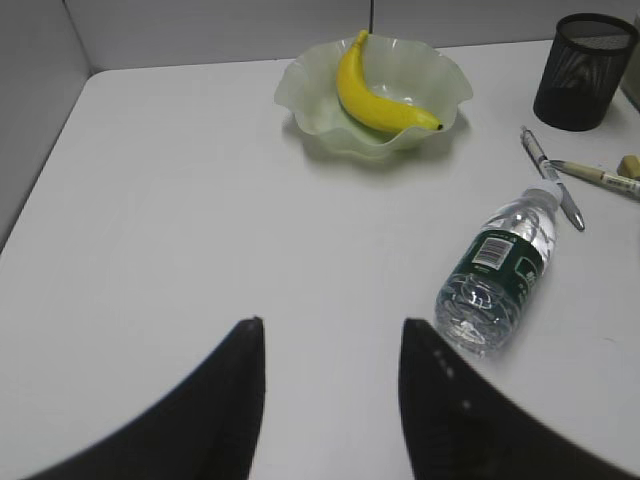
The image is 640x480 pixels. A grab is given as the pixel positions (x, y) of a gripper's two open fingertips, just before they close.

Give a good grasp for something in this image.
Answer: [[468, 228], [561, 269]]

